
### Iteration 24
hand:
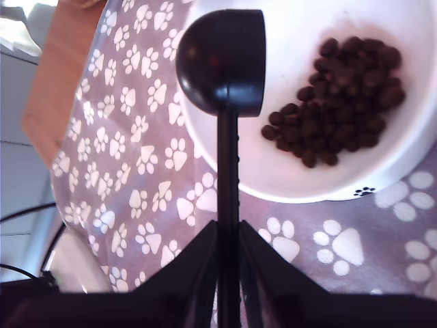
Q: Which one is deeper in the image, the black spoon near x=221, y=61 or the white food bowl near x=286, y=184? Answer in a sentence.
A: Of the white food bowl near x=286, y=184 and the black spoon near x=221, y=61, the one farther from the camera is the white food bowl.
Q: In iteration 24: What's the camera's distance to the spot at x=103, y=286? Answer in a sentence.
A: The camera sees the spot at x=103, y=286 at a depth of 351 mm.
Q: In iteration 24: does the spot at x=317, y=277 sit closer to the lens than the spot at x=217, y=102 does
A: No

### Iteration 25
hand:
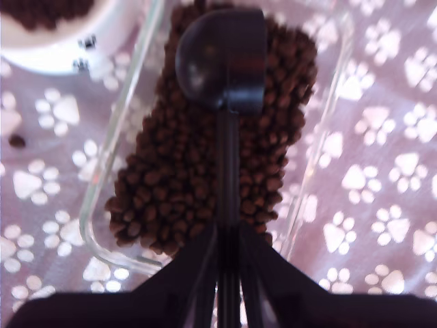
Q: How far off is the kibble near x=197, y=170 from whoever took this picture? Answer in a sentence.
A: The camera depth at the kibble near x=197, y=170 is 198 mm.

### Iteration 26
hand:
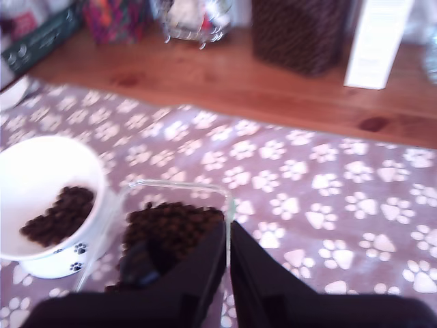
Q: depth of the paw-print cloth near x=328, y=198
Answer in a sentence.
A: The distance from the camera to the paw-print cloth near x=328, y=198 is 356 mm.
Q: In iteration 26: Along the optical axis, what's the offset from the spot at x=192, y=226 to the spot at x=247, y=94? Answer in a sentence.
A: Taking the spot at x=192, y=226 as the reference, the spot at x=247, y=94 is farther away by 197 mm.
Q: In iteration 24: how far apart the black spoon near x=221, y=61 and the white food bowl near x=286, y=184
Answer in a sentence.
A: The vector from the black spoon near x=221, y=61 to the white food bowl near x=286, y=184 has a length of 75 mm.
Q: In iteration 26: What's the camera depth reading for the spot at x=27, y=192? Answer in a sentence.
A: Measured from the camera, the spot at x=27, y=192 is 343 mm away.
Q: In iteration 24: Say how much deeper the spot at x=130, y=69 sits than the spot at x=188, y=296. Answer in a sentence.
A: The depth gap between the spot at x=188, y=296 and the farther spot at x=130, y=69 is 286 mm.
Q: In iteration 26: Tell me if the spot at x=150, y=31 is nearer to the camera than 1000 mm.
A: Yes
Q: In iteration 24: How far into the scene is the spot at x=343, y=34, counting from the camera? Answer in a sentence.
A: The image puts the spot at x=343, y=34 at a depth of 163 mm.
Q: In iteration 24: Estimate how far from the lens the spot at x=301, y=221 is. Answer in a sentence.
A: The camera depth at the spot at x=301, y=221 is 210 mm.
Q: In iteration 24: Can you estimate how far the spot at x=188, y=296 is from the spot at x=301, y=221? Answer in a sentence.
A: distance from the spot at x=301, y=221 to the spot at x=188, y=296 is roughly 146 mm
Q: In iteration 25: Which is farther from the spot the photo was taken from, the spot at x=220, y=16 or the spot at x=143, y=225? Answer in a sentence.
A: Measured from the camera, the farther of the spot at x=220, y=16 and the spot at x=143, y=225 is the spot at x=143, y=225.
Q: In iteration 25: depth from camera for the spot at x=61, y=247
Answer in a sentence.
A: The spot at x=61, y=247 is at a depth of 229 mm.
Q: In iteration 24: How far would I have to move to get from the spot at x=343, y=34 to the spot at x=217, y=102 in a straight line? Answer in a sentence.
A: As the crow flies, the spot at x=343, y=34 to the spot at x=217, y=102 is 85 mm.
